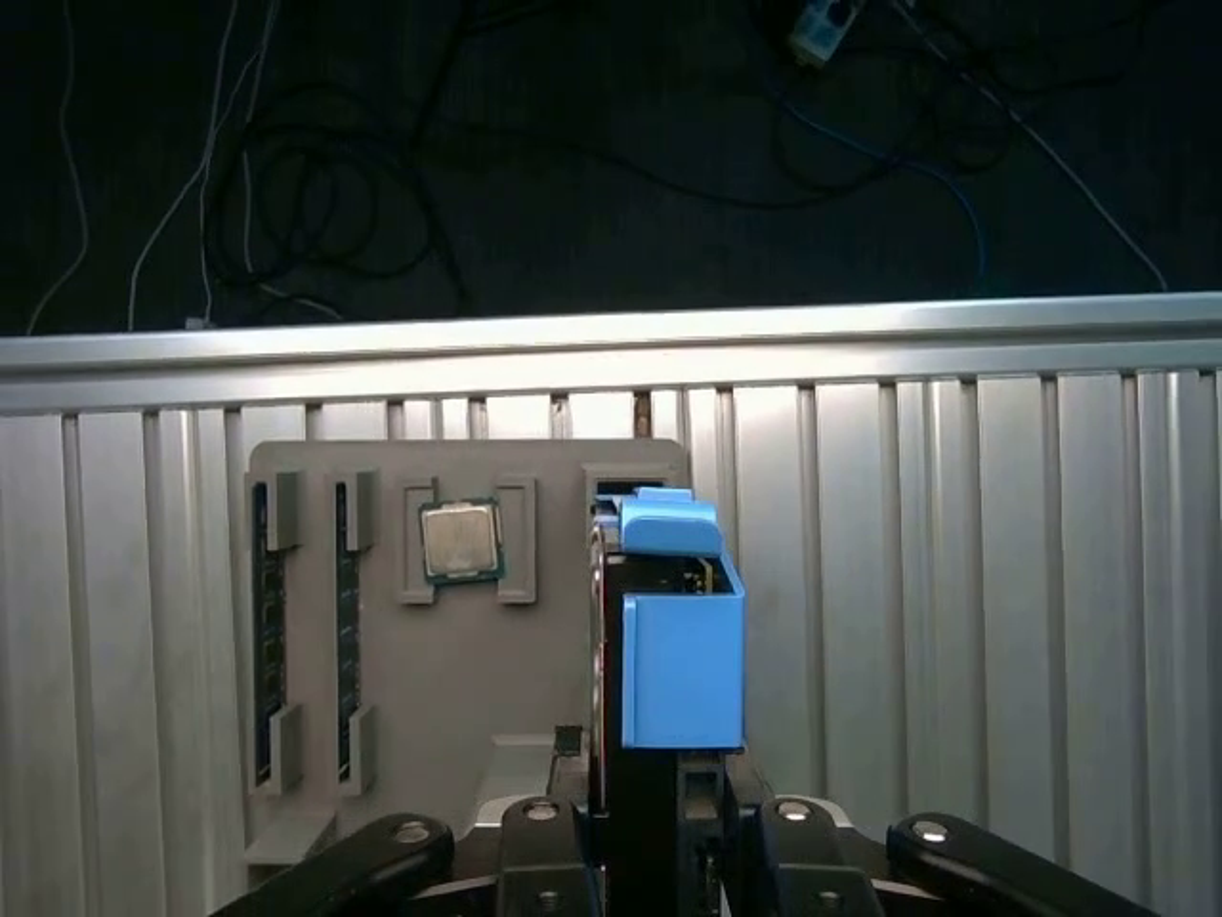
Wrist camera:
* **width of the processor chip in scene (cm):** 3.4
* **camera-to-processor chip distance (cm):** 34.6
